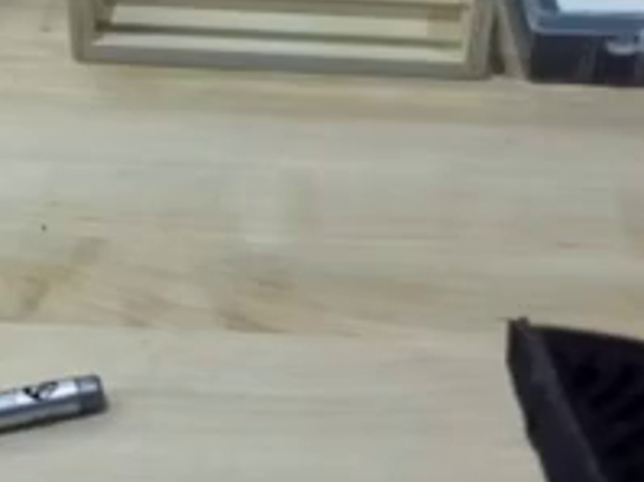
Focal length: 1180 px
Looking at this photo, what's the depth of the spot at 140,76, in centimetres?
51.6 centimetres.
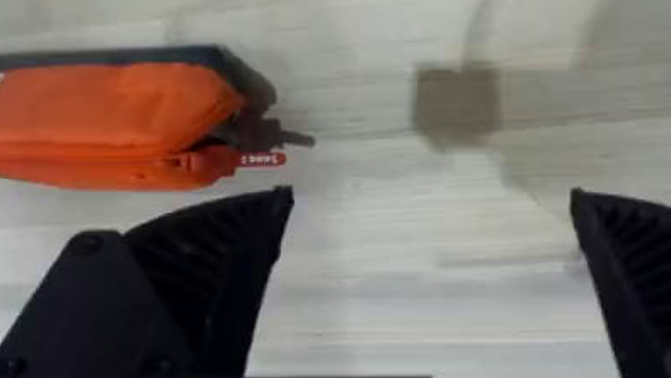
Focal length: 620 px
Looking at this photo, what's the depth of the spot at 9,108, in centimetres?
39.5 centimetres.
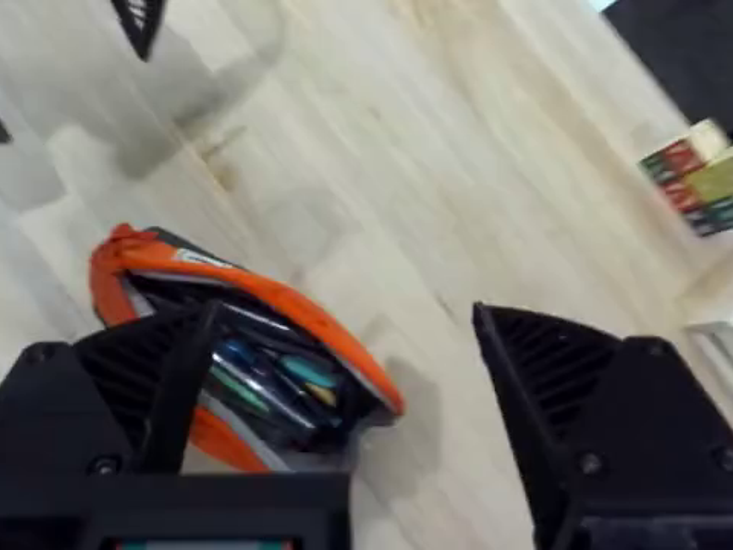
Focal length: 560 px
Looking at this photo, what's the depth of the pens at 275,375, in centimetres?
38.5 centimetres.
